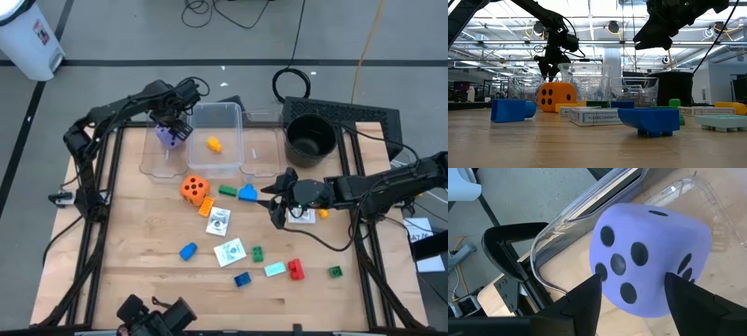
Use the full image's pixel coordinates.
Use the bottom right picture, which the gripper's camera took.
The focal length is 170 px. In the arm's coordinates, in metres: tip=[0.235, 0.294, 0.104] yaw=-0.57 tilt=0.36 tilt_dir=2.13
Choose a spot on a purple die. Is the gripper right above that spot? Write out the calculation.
Purple die: at (650, 257)
Going straight down, the gripper lands at: (635, 274)
Gap right in the picture ~ 0.009 m
Gap up in the picture ~ 0.013 m
Picture right, in the arm's axes = (cos(yaw), sin(yaw)) = (cos(-0.57), sin(-0.57)) = (0.842, -0.540)
Picture up, in the arm's axes = (-sin(yaw), cos(yaw)) = (0.540, 0.842)
Move = gap right * picture right + gap up * picture up = 0.009 * (0.842, -0.540) + 0.013 * (0.540, 0.842) = (0.015, 0.006) m
Target = tip + move = (0.235, 0.294) + (0.015, 0.006) = (0.250, 0.300) m
Length of the move = sqrt(0.015**2 + 0.006**2) = 0.016 m
Lined up (within 0.02 m)? 0.016 < 0.02, so yes
